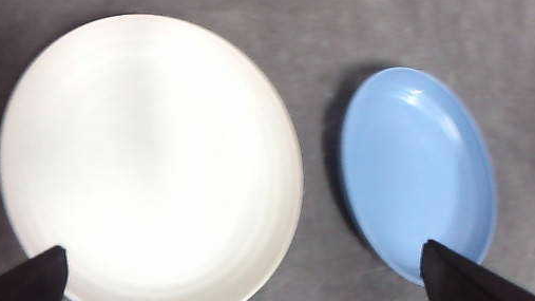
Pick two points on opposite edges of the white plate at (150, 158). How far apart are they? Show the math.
Physical size ≈ 20.2 cm
Edges: (41, 54), (261, 285)
Apparent size = √((261 - 41)² + (285 - 54)²) = 319 px
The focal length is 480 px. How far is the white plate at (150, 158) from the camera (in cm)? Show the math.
Depth = focal length × physical size / apparent size = 480 × 20.2 / 319 = 30.4 cm
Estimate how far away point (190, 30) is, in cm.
34.3
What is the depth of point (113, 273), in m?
0.29
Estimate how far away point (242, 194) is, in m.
0.35
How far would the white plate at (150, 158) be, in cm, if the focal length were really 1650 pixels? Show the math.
Depth = focal length × physical size / apparent size = 1650 × 20.2 / 319 = 104.5 cm
